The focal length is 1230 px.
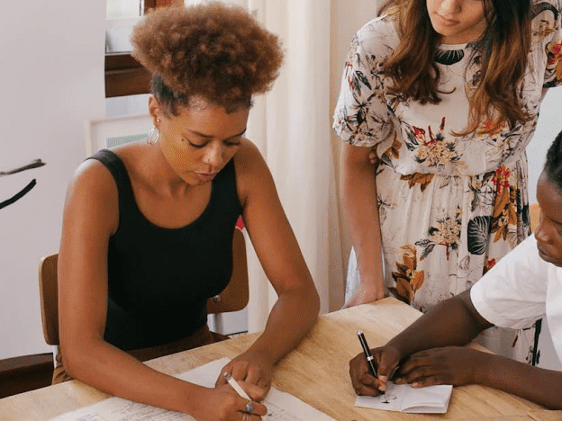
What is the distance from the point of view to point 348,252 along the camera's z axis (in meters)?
3.78

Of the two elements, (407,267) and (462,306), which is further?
(407,267)

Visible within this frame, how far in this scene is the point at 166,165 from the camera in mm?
2223

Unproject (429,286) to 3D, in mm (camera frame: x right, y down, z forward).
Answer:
(320, 164, 2635)

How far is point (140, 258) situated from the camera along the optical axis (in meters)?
2.22

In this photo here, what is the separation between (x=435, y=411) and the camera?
6.35 ft

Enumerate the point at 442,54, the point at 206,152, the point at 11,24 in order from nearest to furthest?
the point at 206,152
the point at 442,54
the point at 11,24

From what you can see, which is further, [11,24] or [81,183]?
[11,24]

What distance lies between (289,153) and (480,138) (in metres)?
1.13

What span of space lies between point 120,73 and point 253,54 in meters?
1.51

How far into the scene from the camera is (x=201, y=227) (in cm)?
226

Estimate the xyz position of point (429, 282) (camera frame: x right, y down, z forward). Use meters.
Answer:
(0.32, 0.16, 2.63)

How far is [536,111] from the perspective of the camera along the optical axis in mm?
2536

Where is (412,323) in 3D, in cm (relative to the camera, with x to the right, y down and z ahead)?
(24, 21, 226)

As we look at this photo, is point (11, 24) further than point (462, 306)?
Yes

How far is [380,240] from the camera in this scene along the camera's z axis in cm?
263

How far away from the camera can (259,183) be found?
233 centimetres

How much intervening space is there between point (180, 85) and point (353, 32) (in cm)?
163

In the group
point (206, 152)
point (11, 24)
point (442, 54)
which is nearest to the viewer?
point (206, 152)

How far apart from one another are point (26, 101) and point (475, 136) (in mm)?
1267

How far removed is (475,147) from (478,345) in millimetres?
427

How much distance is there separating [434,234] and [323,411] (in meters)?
0.76

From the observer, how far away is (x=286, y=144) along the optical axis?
3599mm
